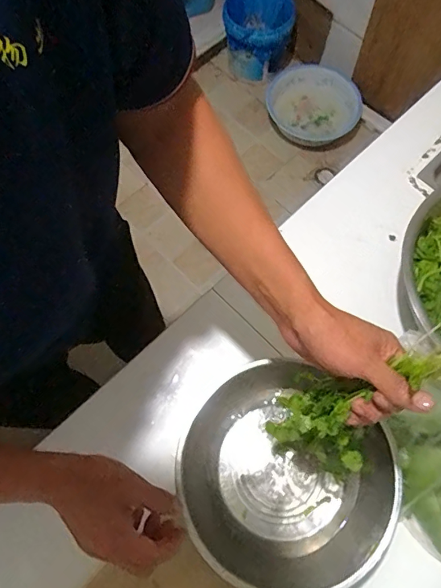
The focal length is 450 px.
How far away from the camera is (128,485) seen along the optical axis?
0.43 m

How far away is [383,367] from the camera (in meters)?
0.36

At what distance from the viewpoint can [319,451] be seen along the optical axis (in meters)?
0.49

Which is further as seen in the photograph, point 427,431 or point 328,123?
point 328,123

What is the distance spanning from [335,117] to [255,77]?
0.34 meters

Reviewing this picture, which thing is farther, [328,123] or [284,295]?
[328,123]

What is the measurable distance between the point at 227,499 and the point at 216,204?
0.40 m

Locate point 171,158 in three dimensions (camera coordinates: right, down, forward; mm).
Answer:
(-45, -124, 408)

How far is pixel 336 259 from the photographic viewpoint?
755 mm

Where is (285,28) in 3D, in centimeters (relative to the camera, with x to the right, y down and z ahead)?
(23.5, -95.9, 158.8)

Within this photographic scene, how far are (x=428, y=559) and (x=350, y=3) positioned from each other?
1.58 meters

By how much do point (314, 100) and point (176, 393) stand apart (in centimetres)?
144.0

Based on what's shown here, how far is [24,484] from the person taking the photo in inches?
15.75

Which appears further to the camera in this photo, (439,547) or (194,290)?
(194,290)

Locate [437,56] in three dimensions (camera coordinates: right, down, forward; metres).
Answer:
(0.675, -0.739, 1.353)

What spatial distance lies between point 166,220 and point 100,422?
1.04 meters

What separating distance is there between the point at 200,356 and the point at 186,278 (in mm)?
860

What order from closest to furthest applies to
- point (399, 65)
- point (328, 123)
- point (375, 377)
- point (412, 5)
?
point (375, 377), point (412, 5), point (399, 65), point (328, 123)

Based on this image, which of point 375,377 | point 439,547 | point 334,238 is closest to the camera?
point 375,377

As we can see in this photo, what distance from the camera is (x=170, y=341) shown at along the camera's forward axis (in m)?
0.66

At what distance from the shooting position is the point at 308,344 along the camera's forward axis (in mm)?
388

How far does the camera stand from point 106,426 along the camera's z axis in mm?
621

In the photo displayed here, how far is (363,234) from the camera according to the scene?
737 mm
